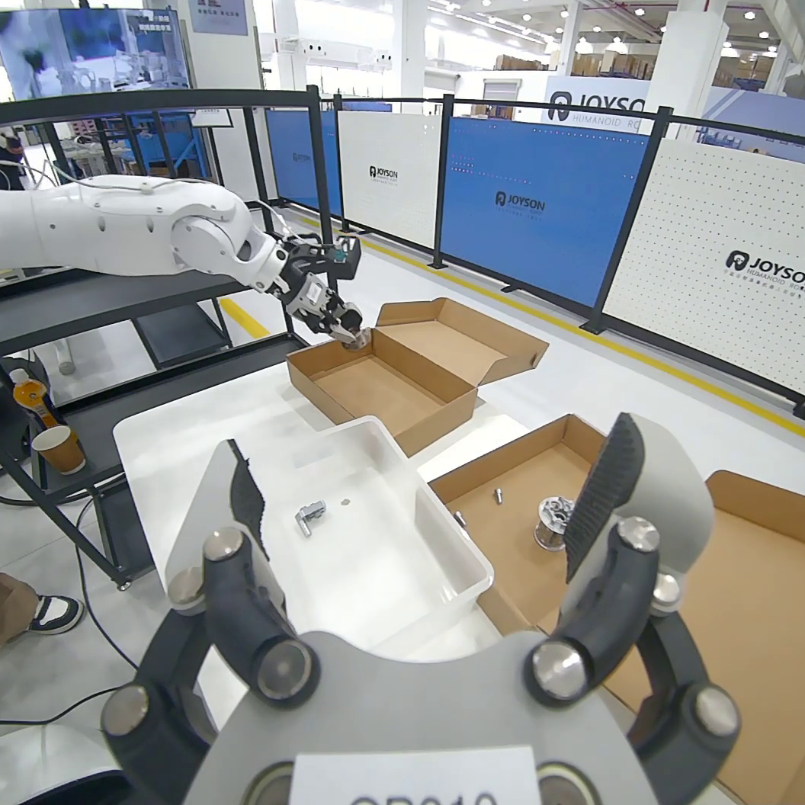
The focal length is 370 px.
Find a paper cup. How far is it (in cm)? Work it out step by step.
Position in the image: (62, 448)
Edge pixels: (44, 431), (82, 469)
Size in the image = sqrt((82 - 44)^2 + (469 - 431)^2) = 54 px
True size ≈ 10.9 cm
Depth = focal length * true size / size in the image = 370 * 10.9 / 54 = 74.7 cm
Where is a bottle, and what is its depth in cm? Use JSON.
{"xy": [29, 396], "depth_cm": 71.9}
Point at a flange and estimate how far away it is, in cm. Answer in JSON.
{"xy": [354, 335], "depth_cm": 63.6}
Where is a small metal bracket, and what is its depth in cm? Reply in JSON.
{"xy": [312, 517], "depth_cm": 49.9}
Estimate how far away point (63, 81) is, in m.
2.301
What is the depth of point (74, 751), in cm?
46.0
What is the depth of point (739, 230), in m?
1.498
